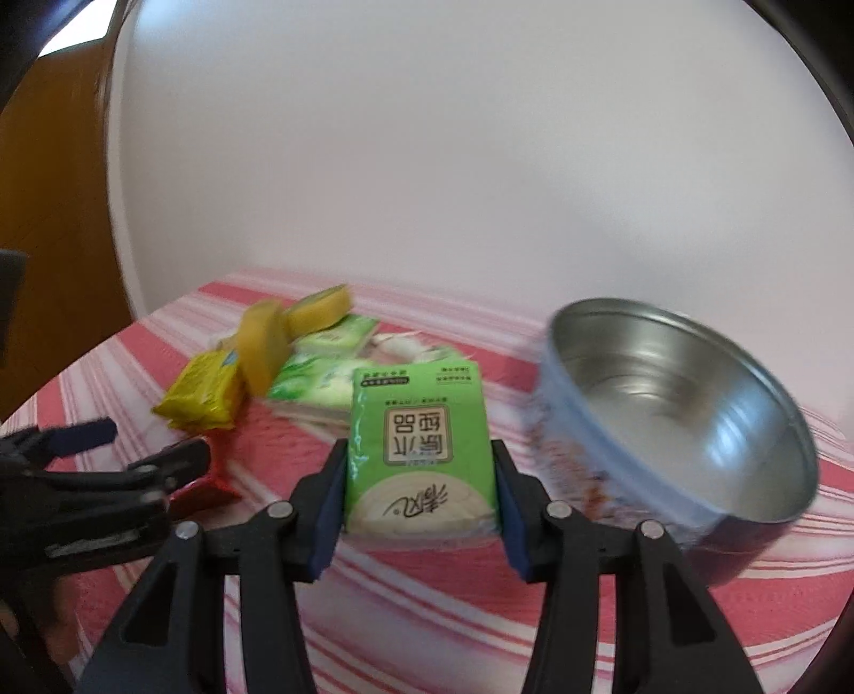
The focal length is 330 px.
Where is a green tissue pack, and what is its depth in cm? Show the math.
Position in the image: (419, 451)
Endpoints: (348, 457), (490, 450)
Size in pixels = √((490 - 348)² + (457 - 450)²) = 142 px
Actual size ≈ 4.8 cm
Depth = focal length × actual size / size in pixels = 330 × 4.8 / 142 = 11.2 cm
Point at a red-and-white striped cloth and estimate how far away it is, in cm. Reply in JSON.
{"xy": [410, 622], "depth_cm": 13.1}
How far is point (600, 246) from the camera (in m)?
0.342
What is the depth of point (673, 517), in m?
0.120
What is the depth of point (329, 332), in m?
0.293
